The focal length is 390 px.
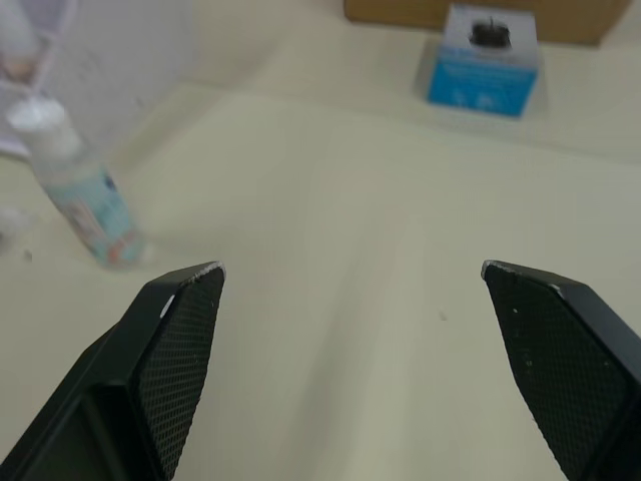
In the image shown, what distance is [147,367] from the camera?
2.38 inches

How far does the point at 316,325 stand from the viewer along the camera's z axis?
22.1 cm

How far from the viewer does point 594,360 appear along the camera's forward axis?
63 millimetres

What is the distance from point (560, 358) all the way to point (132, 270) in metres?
0.233

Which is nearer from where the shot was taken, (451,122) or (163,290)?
(163,290)

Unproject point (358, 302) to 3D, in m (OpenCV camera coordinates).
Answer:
(0.022, 0.037, 0.229)

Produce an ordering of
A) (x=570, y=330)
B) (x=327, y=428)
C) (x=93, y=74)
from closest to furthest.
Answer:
(x=570, y=330) < (x=327, y=428) < (x=93, y=74)

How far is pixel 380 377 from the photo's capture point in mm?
201

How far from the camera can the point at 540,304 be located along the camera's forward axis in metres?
0.078

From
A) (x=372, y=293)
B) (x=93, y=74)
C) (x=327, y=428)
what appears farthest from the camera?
(x=93, y=74)

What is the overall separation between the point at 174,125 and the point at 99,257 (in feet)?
0.498

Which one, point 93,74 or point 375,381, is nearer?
point 375,381

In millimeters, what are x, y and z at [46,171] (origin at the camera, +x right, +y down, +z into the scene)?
(-131, -32, 187)

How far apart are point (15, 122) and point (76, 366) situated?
16.7 cm

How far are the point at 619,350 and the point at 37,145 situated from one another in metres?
0.220

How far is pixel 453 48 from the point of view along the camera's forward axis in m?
0.329

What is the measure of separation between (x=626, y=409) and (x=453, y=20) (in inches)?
15.17

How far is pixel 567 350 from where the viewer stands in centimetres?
6.9

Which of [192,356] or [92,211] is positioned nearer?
[192,356]

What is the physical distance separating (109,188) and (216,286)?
14.6 centimetres

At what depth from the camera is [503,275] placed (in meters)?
0.094

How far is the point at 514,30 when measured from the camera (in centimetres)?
34.9

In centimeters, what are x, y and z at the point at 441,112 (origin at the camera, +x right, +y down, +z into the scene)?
(10.8, -11.1, 35.0)
